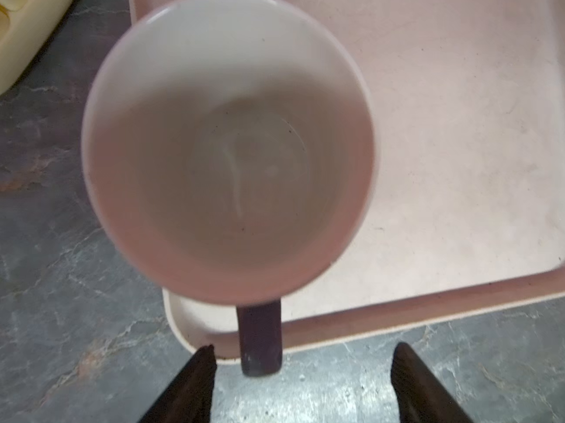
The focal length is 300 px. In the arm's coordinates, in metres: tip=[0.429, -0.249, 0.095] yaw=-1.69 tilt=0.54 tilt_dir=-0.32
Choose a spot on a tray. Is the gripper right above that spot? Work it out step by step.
Tray: at (451, 13)
Spot straight below the gripper: (283, 294)
Error right in the image ≈ 0.107 m
Error up in the image ≈ 0.166 m
Image right, in the arm's axes = (cos(yaw), sin(yaw)) = (cos(-1.69), sin(-1.69)) = (-0.119, -0.993)
Image up, in the arm's axes = (-sin(yaw), cos(yaw)) = (0.993, -0.119)
Move = error right × image right + error up × image up = 0.107 × (-0.119, -0.993) + 0.166 × (0.993, -0.119) = (0.152, -0.126) m
Target = tip + move = (0.429, -0.249) + (0.152, -0.126) = (0.581, -0.375) m
Length of the move = √(0.152² + (-0.126)²) = 0.197 m
Lined up (within 0.02 m)? 0.197 ≥ 0.02, so no
